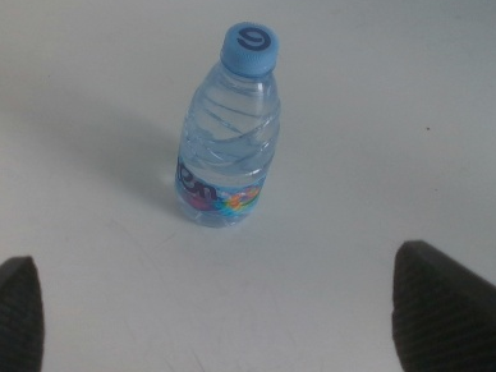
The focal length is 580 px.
How far is it, along the gripper's heading, from the fingertips to the bottle?
[A] 36cm
[B] 60cm
[C] 99cm
[D] 22cm
-> [D] 22cm
Figure out whether the bottle lies left or right of the hand.
[A] right
[B] left
-> [A] right
